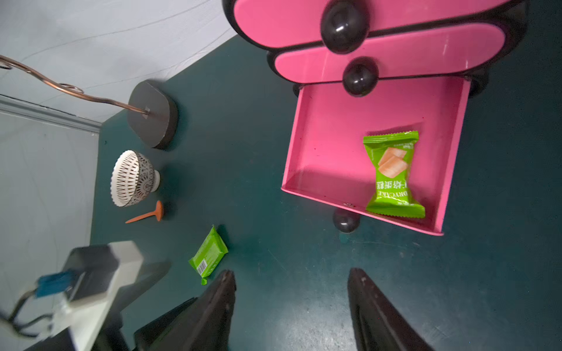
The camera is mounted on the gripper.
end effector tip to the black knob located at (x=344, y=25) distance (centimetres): 14.2
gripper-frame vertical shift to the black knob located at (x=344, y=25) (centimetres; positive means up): +10.9
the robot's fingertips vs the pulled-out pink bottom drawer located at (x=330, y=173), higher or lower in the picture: lower
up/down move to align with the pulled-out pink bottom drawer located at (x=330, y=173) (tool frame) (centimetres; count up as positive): -3.4
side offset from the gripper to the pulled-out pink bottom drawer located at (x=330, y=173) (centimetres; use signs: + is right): +5.9
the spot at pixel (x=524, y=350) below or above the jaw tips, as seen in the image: below
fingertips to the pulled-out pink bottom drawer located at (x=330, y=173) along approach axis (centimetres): 17.6
